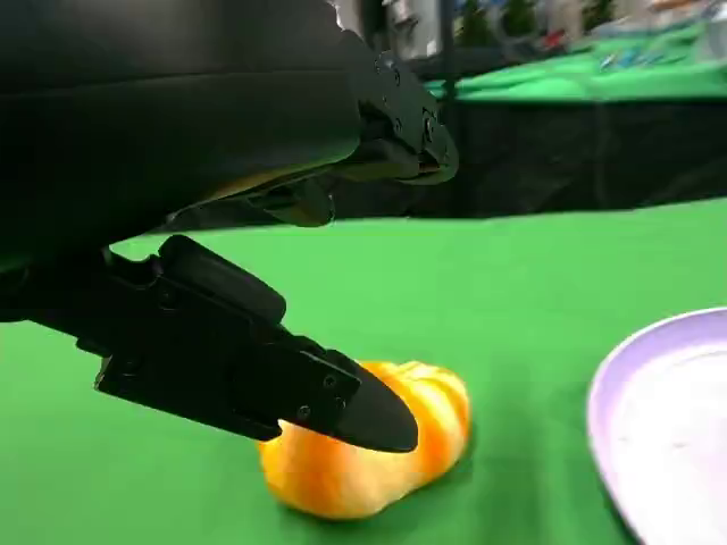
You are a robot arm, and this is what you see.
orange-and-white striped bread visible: yes
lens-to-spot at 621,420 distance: 20.7 cm
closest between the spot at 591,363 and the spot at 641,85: the spot at 591,363
